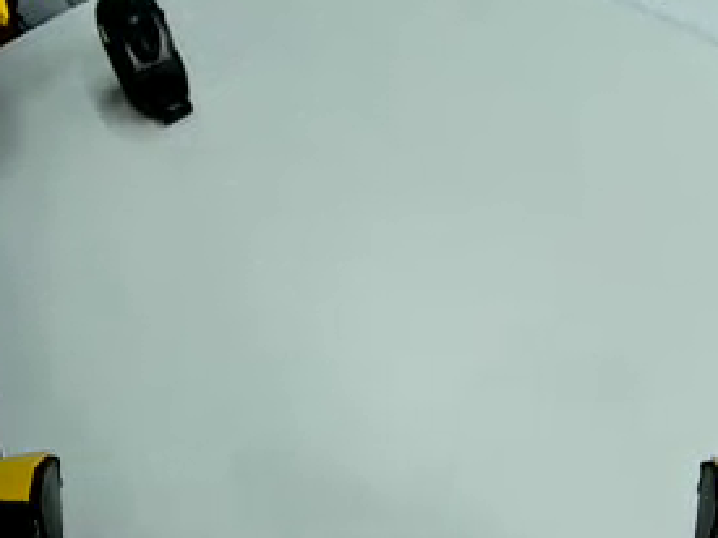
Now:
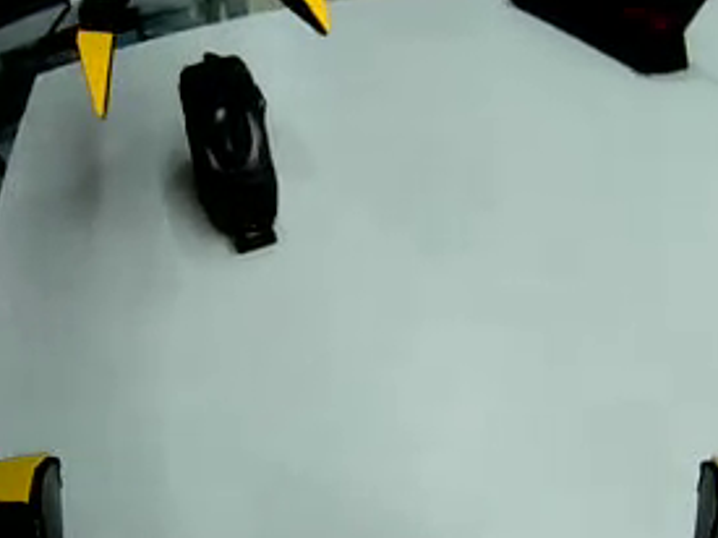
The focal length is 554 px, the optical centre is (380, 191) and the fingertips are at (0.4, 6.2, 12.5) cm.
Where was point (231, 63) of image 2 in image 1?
out of view
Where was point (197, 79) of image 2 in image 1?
[109, 3]
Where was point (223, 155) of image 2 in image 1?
[140, 52]
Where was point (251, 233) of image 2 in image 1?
[173, 106]
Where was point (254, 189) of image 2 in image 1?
[169, 77]
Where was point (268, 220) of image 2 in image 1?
[184, 96]
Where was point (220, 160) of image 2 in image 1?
[139, 56]
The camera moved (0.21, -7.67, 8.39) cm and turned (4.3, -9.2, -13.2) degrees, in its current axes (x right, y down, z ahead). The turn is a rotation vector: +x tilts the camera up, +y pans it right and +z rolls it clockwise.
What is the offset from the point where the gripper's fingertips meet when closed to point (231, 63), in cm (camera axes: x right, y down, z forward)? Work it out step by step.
Same point in image 1: out of view, so can't triangulate
Estimated depth ≈ 32.3 cm
Right of the camera ≈ -9.1 cm
Down from the camera ≈ -7.8 cm
Offset = (right, down, depth) - fingertips = (-9.1, -7.8, 32.3) - (0.4, 6.2, 12.5) = (-9.5, -14.0, 19.8) cm
Between the fingers? no
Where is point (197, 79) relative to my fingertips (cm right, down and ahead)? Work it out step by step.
Same point in image 1: (109, 3)
Lens distortion: too large to triangulate
Estimated depth ≈ 31.8 cm
Right of the camera ≈ -11.1 cm
Down from the camera ≈ -6.8 cm
Offset = (right, down, depth) - fingertips = (-11.1, -6.8, 31.8) - (0.4, 6.2, 12.5) = (-11.5, -13.0, 19.3) cm
Between the fingers? no
